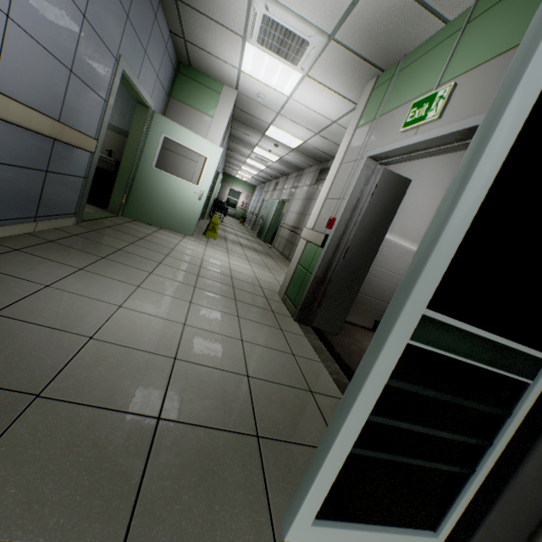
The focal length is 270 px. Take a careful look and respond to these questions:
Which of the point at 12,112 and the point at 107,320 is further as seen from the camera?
the point at 12,112

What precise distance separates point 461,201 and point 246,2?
396cm

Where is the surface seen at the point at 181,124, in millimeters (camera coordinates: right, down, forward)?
(-1907, -3119, 5785)

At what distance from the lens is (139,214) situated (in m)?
5.40

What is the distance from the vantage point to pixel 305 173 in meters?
10.0

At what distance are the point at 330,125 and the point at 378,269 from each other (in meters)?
3.29

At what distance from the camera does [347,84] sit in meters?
3.99

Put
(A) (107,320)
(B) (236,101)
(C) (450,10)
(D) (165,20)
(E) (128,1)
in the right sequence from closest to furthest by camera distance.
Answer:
(A) (107,320)
(C) (450,10)
(E) (128,1)
(D) (165,20)
(B) (236,101)

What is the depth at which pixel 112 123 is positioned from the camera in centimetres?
551

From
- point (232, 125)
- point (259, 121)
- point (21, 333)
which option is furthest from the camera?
point (232, 125)

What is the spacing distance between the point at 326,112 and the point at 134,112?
387 cm

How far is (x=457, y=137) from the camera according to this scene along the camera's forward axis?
1966 mm

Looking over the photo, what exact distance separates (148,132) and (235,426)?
5.32 meters

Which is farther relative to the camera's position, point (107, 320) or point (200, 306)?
point (200, 306)

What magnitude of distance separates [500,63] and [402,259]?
2.93 meters

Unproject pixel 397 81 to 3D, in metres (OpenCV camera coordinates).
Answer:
(1.41, -2.11, 3.02)

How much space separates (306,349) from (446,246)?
82.6 inches

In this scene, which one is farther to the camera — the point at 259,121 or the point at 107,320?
the point at 259,121

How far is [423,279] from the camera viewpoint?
806 mm

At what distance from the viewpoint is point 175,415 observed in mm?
1318

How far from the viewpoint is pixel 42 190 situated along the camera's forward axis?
2787 mm

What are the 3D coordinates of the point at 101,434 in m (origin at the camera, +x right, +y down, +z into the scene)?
(-0.68, 0.65, 1.09)

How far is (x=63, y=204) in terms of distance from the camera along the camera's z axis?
3260mm
